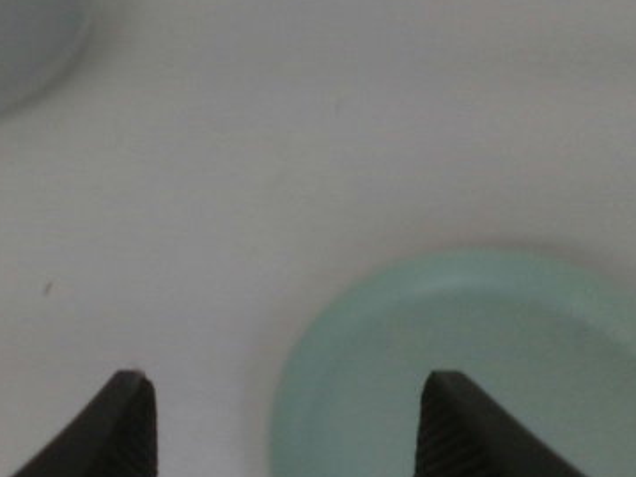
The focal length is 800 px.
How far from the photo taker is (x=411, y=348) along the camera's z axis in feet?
1.189

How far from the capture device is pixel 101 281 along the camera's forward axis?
0.382 meters

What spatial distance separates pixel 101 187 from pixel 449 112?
0.618ft

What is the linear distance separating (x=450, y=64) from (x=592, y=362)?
0.182 m

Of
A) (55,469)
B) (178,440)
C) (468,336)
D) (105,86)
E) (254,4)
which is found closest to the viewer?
(55,469)

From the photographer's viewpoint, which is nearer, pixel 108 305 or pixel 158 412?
pixel 158 412

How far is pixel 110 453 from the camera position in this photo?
0.088 meters

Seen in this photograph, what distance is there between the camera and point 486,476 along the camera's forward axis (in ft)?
0.305

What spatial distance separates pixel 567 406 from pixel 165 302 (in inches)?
7.13

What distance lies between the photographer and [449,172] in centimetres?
41.4

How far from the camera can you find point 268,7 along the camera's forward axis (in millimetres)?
482

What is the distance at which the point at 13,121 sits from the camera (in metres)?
0.438

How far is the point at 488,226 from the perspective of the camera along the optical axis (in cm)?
39.6

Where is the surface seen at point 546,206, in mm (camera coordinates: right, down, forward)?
(110, -16, 403)

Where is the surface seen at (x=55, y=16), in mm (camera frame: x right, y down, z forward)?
(-163, -138, 482)

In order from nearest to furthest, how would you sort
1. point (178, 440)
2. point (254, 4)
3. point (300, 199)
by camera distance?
1. point (178, 440)
2. point (300, 199)
3. point (254, 4)

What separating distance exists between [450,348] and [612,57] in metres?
0.200

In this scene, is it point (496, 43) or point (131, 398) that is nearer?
point (131, 398)

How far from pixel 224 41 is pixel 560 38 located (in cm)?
19.0

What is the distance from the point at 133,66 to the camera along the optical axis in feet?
1.506

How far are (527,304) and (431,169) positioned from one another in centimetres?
8.5

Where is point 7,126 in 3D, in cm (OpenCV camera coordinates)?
(-17.4, -6.3, 43.6)

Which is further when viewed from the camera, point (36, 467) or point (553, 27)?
point (553, 27)
